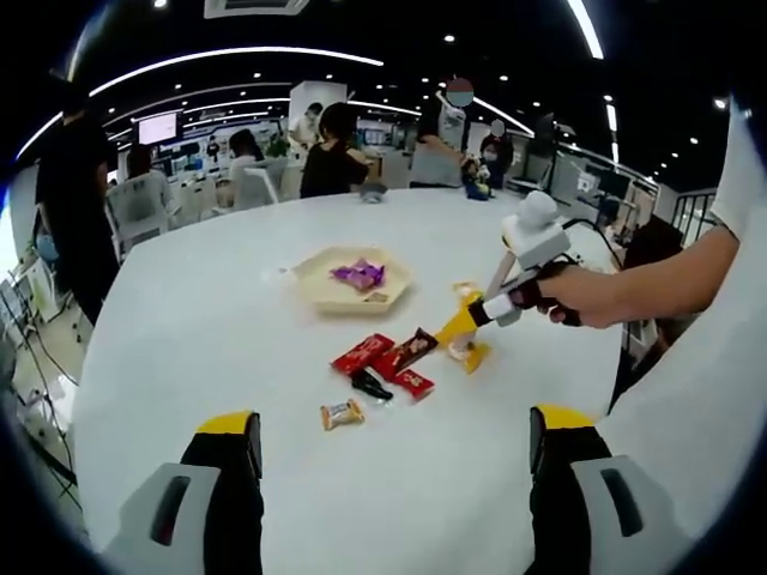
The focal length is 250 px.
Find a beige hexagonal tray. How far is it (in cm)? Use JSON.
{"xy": [313, 272], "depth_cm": 46.7}
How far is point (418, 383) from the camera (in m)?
0.276
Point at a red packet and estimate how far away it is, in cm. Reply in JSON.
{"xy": [376, 344], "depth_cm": 32.5}
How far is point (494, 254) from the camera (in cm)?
65.1
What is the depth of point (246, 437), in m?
0.071
